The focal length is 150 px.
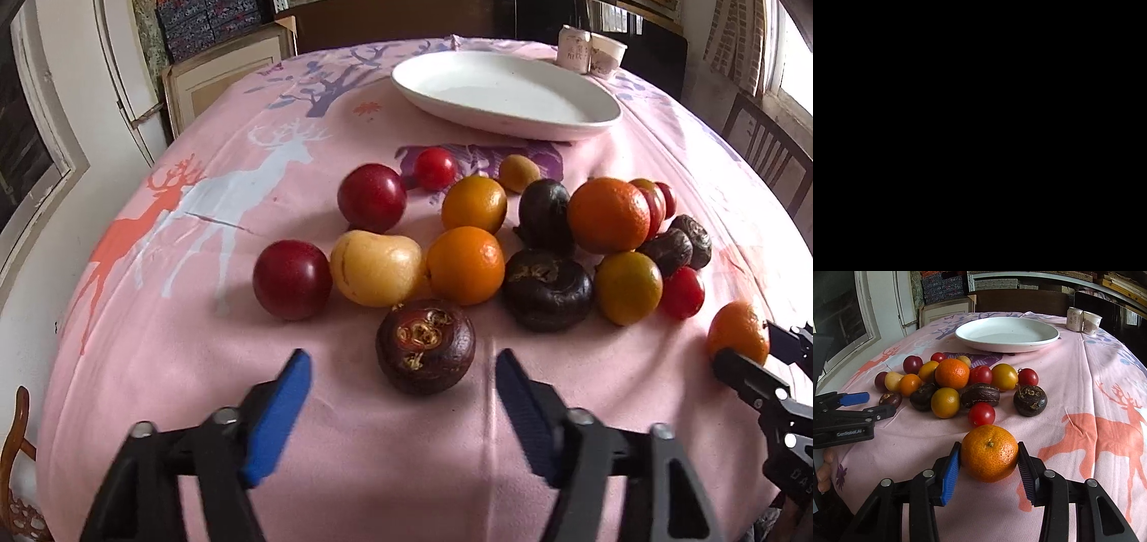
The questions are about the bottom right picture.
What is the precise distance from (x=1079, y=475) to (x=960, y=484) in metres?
0.10

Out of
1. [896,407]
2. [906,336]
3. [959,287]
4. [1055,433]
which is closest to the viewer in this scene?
[1055,433]

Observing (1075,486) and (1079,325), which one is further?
(1079,325)

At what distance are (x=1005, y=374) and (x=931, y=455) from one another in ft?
0.41

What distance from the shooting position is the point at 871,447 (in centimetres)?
13.6

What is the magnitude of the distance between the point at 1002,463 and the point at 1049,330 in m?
0.37

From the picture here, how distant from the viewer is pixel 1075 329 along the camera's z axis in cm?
39.8

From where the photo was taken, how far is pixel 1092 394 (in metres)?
0.17

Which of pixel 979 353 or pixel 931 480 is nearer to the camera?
pixel 931 480

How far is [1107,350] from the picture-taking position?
276 mm

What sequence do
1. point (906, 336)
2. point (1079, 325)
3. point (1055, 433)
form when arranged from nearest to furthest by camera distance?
1. point (1055, 433)
2. point (1079, 325)
3. point (906, 336)

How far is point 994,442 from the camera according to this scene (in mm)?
98

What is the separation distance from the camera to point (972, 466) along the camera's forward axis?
9.5 cm

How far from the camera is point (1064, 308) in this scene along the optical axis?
0.87m

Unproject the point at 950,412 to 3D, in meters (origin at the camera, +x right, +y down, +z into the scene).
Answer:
(-0.033, 0.007, 0.162)

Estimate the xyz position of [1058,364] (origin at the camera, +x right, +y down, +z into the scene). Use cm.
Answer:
(14.5, -7.9, 24.0)

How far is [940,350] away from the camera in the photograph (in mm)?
341

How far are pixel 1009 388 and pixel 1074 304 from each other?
1.17 metres

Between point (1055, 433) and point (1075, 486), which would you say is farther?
point (1055, 433)

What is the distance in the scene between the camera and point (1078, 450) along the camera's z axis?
11.7 cm

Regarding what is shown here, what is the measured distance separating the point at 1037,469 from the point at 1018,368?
19.1cm

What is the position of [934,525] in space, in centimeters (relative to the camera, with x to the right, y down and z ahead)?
(-1.9, 4.8, 4.3)

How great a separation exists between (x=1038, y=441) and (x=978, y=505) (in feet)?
0.27
